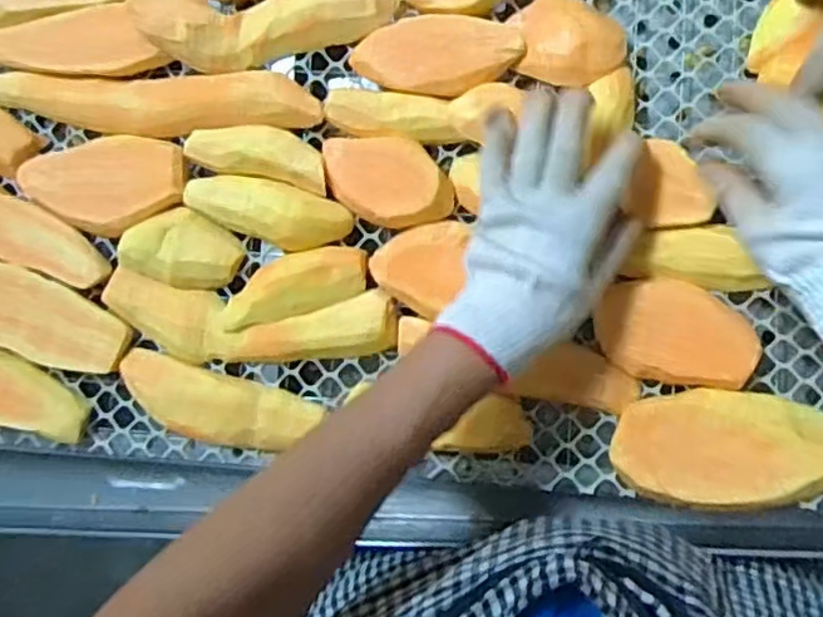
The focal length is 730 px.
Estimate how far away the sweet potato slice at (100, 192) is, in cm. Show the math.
Endpoints: (22, 195), (180, 149)
Actual size ≈ 12.4 cm
Apparent size = √((180 − 22)² + (195 − 149)²) = 165 px
Distance from the camera = focal length × actual size ÷ apparent size = 730 × 12.4 ÷ 165 = 54.9 cm
